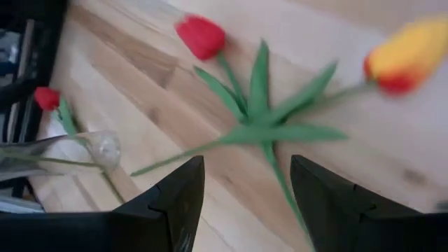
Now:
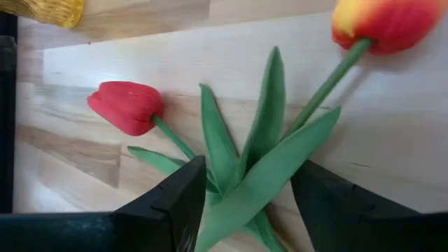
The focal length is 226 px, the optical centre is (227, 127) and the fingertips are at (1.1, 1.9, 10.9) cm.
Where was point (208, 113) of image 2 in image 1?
[260, 64]
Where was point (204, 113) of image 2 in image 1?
[257, 63]
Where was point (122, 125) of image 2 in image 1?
[195, 51]
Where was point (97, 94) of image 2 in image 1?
[184, 25]
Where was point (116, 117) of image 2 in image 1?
[193, 44]
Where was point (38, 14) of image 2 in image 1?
out of view
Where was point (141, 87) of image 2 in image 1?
[216, 29]
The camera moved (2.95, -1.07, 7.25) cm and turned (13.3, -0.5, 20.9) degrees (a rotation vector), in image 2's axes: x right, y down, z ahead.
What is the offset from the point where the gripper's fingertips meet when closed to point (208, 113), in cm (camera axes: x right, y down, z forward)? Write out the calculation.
Match in image 1: (260, 64)
Lens distortion: small
With the camera's turn undone = (260, 64) rotated by (-13.3, 0.5, -20.9) degrees = (246, 109)
Shift in x = 246 − 208 = 38 px
Pixels from centre = 246 − 227 = 19 px
Depth = (focal length × move right − pixels from centre × move ahead) / shift = (226 × 2.95 − 19 × 7.25) / 38 = (666.7 − 137.75) / 38 = 528.95 / 38 = 13.9 cm
Right of the camera = (x − centre x) × depth / focal length = (208 − 227) × 13.9 / 226 = -1.2 cm
Down from the camera = (y − centre y) × depth / focal length = (113 − 127) × 13.9 / 226 = -0.9 cm
Offset = (right, down, depth) − fingertips = (-1.2, -0.9, 13.9) − (1.1, 1.9, 10.9) = (-2.3, -2.8, 3.0) cm
Is that point where the fingertips would close? no
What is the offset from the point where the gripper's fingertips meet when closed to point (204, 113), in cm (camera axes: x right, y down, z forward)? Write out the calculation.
Match in image 1: (257, 63)
Lens distortion: small
With the camera's turn undone = (257, 63) rotated by (-13.3, 0.5, -20.9) degrees = (243, 109)
Shift in x = 243 − 204 = 39 px
Pixels from centre = 243 − 227 = 16 px
Depth = (focal length × move right − pixels from centre × move ahead) / shift = (226 × 2.95 − 16 × 7.25) / 39 = (666.7 − 116) / 39 = 550.7 / 39 = 14.1 cm
Right of the camera = (x − centre x) × depth / focal length = (204 − 227) × 14.1 / 226 = -1.4 cm
Down from the camera = (y − centre y) × depth / focal length = (113 − 127) × 14.1 / 226 = -0.9 cm
Offset = (right, down, depth) − fingertips = (-1.4, -0.9, 14.1) − (1.1, 1.9, 10.9) = (-2.5, -2.8, 3.2) cm
Is that point where the fingertips would close? no
